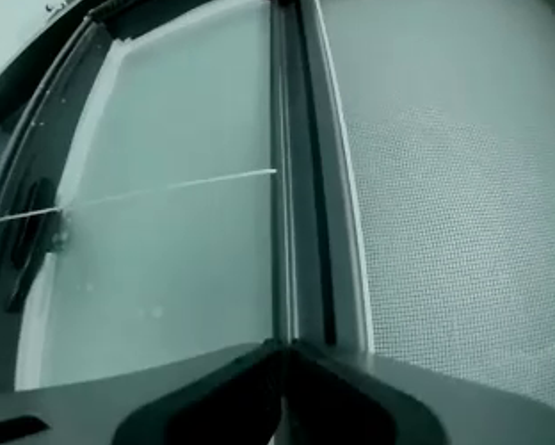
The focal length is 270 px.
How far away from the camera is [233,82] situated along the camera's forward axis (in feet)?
0.92

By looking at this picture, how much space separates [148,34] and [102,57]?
0.310 feet

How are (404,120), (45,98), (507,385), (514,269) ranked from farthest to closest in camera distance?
(45,98) → (404,120) → (514,269) → (507,385)

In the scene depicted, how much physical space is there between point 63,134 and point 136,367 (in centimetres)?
34.5

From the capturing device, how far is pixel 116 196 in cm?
27.8

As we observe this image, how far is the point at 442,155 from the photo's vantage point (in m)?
0.18

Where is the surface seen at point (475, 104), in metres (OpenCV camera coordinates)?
(0.165, -0.098, 0.180)

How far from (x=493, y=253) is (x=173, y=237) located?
0.25 metres

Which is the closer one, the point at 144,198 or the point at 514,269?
the point at 514,269

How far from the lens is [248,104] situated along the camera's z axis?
0.26m

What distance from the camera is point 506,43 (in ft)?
0.61

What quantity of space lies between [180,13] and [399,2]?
14.06 inches

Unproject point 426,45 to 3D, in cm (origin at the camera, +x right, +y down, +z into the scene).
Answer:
(14.8, -17.6, 21.5)

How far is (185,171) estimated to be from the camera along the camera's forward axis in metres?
0.25

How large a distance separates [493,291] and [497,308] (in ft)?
0.04

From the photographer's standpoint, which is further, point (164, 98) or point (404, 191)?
point (164, 98)

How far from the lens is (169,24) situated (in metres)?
0.39

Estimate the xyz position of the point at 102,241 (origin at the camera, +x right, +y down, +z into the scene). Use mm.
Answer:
(-189, 21, 261)

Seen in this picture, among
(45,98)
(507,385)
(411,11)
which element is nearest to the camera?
(507,385)

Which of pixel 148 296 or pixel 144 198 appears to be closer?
pixel 148 296

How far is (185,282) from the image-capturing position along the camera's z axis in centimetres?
21.1

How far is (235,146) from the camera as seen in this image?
0.796 ft

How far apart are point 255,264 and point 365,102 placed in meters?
0.17
